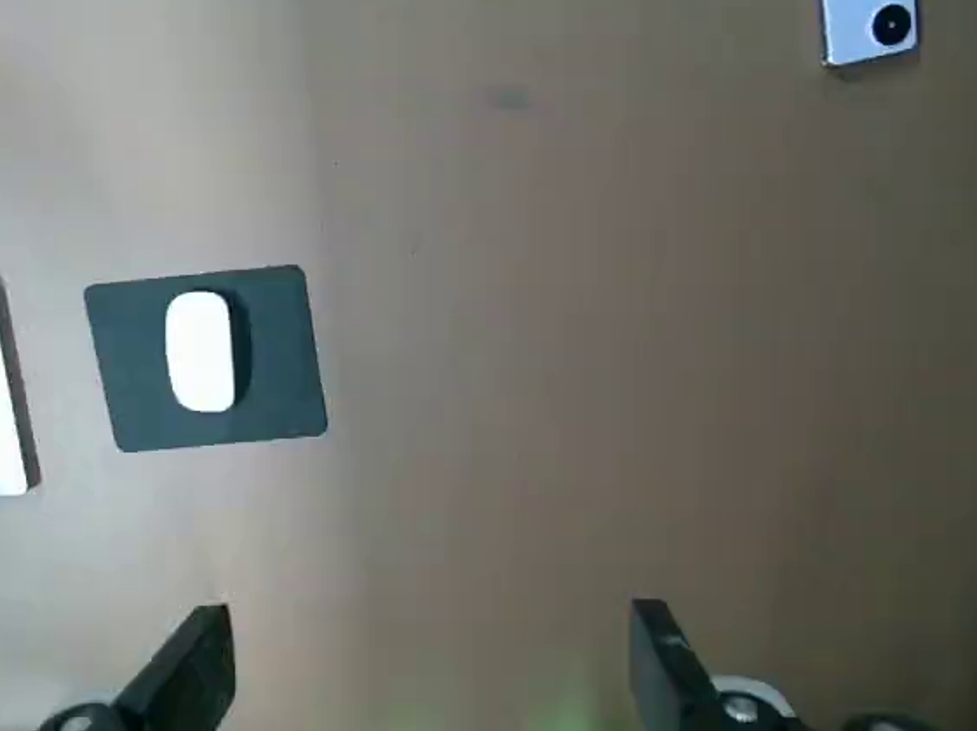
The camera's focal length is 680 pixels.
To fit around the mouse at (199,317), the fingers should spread 6.2 cm.
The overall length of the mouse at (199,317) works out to 11.2 cm.
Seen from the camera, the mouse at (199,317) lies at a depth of 61.1 cm.
